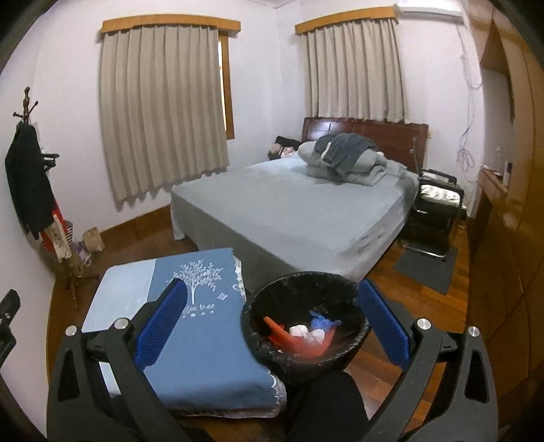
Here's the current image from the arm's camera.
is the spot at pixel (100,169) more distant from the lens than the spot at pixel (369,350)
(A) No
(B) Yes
B
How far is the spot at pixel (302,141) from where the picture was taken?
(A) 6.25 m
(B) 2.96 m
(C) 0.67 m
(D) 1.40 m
B
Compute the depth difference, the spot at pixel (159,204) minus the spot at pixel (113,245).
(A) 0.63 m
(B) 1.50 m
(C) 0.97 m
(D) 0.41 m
D
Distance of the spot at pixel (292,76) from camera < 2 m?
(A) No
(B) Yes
A
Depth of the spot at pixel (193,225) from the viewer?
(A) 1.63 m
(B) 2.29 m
A
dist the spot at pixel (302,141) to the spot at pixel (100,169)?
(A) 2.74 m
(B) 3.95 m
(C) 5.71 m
A
